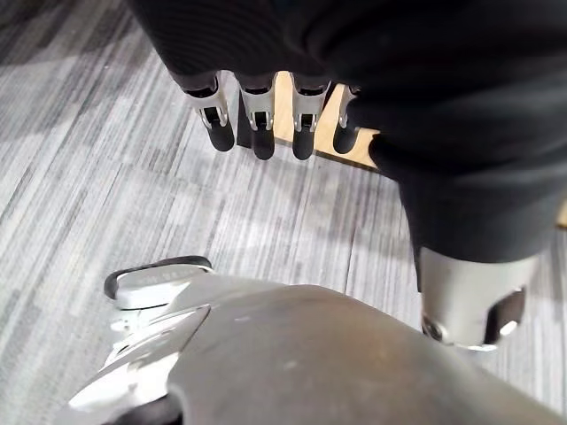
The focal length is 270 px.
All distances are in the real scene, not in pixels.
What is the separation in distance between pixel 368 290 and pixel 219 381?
54.9 centimetres

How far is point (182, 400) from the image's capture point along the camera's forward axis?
108 mm

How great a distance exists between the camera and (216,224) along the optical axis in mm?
590

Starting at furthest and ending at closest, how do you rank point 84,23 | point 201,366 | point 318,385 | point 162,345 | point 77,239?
point 84,23
point 77,239
point 162,345
point 201,366
point 318,385

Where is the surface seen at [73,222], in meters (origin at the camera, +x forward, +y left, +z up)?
(0.537, 0.433, -0.004)

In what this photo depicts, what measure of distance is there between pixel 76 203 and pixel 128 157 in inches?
5.45

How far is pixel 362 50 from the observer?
5.2 cm

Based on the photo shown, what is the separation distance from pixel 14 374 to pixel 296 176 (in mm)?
644

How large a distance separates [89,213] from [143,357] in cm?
52.7

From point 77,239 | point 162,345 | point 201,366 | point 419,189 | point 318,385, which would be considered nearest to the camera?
point 419,189

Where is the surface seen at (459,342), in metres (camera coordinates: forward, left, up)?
(0.081, -0.051, -0.037)

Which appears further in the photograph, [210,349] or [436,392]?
[210,349]

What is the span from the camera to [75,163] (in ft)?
1.875

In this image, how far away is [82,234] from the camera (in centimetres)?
53.4

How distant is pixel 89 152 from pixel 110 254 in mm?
235

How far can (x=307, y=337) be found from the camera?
11.8 cm

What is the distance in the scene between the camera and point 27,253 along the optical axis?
50.6 centimetres

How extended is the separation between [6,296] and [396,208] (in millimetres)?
832

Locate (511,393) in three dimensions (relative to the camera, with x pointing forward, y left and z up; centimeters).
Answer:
(8.9, -7.4, -5.8)

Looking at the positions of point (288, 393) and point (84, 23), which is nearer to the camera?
point (288, 393)

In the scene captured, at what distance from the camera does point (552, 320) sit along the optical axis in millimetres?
730

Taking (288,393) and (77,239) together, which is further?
(77,239)

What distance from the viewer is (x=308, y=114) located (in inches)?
6.13
